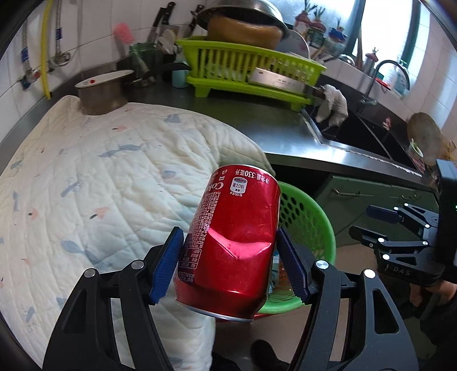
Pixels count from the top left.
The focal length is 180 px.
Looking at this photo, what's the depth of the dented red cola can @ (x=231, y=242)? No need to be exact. I'd say 9 cm.
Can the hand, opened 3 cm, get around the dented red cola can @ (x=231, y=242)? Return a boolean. false
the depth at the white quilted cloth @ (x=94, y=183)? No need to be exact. 23 cm from the camera.
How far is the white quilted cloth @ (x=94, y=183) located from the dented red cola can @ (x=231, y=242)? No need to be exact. Roughly 26 cm in a straight line.
